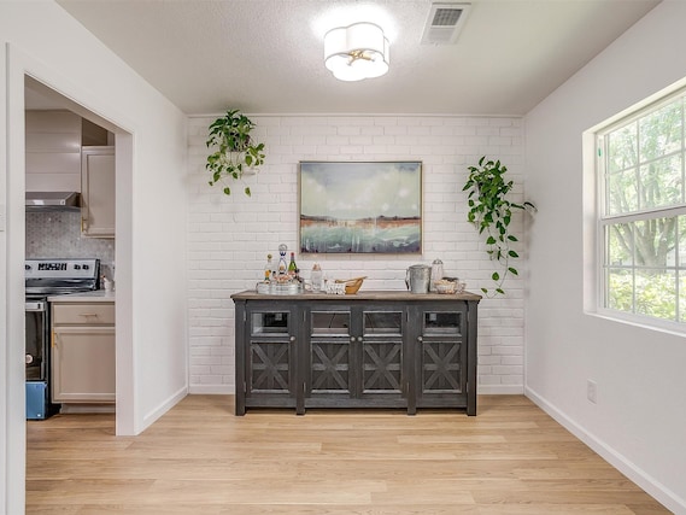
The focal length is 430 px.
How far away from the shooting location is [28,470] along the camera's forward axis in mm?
2493

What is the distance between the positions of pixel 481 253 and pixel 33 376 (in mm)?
3721

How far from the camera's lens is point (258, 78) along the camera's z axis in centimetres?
306

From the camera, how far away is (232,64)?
9.28 feet

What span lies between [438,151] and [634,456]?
8.62 feet

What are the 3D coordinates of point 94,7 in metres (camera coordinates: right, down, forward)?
(-1.26, -1.27, 2.22)

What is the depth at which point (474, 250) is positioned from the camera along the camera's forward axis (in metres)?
3.79

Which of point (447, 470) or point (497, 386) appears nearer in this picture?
point (447, 470)

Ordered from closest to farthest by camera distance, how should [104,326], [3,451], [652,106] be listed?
[3,451]
[652,106]
[104,326]

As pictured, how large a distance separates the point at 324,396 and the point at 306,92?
2344mm

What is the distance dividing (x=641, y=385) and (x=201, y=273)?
3334 mm

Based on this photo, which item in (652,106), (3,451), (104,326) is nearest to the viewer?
(3,451)

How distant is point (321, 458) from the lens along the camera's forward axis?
2.60m

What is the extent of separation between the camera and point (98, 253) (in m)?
3.96

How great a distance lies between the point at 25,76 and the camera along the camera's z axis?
205cm

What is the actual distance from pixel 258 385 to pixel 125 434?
935mm

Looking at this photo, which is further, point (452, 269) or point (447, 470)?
point (452, 269)

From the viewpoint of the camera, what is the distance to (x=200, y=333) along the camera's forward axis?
388 cm

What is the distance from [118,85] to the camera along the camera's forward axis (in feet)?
9.15

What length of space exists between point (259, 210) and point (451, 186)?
1.72m

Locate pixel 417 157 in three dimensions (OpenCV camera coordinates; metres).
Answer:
(0.67, -0.89, 3.79)

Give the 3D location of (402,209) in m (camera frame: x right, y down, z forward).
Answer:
(0.52, -0.43, 3.77)

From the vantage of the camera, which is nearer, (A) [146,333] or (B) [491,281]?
(A) [146,333]
